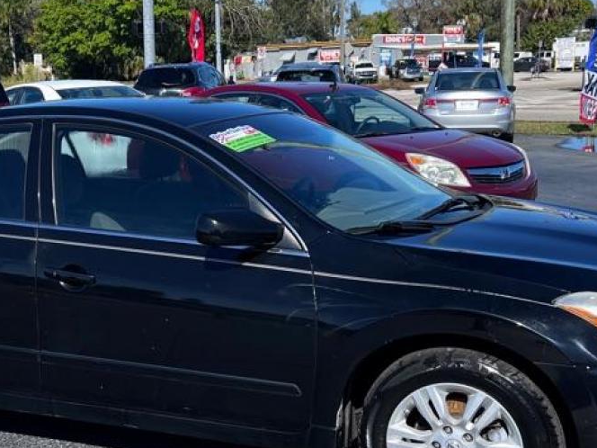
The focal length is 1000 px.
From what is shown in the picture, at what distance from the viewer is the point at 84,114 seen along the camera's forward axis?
4389 millimetres

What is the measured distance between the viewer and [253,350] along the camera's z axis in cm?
386

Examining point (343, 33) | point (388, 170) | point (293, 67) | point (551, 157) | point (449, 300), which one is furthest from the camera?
point (343, 33)

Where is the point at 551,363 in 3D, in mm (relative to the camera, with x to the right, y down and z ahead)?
(871, 487, 3507)

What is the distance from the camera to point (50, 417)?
15.7 ft

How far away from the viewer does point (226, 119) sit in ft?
14.9

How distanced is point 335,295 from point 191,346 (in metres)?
0.64

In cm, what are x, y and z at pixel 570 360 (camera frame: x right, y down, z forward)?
(93, 47, 349)

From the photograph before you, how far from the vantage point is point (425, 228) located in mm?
4175

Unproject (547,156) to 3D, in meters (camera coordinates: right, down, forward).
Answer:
(4.31, -1.14, 18.04)

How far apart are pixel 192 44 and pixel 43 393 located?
3322cm

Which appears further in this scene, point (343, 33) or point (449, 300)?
point (343, 33)

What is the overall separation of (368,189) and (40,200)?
147cm

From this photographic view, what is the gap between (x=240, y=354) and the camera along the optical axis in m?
3.89

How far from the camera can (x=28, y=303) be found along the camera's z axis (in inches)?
167

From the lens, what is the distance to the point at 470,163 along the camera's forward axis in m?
9.24

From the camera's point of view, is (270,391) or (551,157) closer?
(270,391)

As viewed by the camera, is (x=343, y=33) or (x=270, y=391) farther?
(x=343, y=33)

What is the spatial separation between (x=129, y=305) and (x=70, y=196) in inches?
23.3

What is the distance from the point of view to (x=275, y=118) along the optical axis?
16.0 feet

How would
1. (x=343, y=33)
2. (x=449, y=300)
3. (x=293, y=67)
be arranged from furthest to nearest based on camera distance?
(x=343, y=33) > (x=293, y=67) > (x=449, y=300)

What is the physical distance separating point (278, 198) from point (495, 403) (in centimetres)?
116

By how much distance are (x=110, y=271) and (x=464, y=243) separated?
143 centimetres
